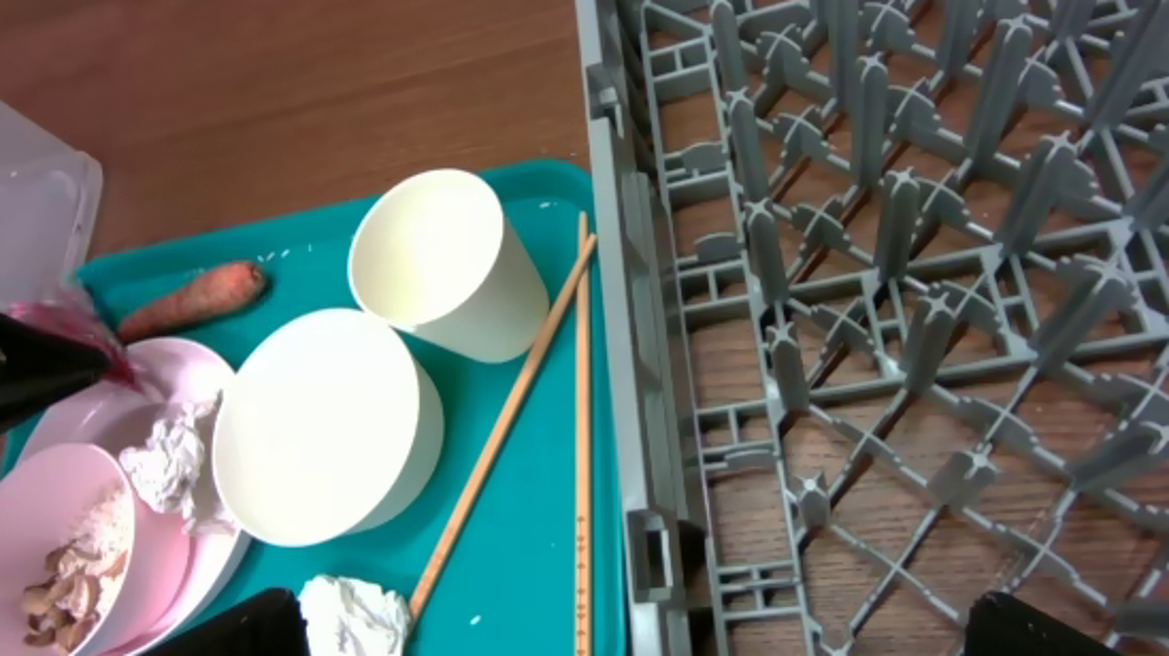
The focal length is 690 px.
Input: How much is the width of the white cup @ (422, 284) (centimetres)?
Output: ~9.3 centimetres
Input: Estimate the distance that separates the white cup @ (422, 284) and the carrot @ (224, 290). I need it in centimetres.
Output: ~16.0 centimetres
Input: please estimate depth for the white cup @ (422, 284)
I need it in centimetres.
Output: ~34.5 centimetres
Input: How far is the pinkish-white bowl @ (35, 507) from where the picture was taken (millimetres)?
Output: ~394 millimetres
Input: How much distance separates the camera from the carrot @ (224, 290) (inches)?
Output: ~16.4 inches
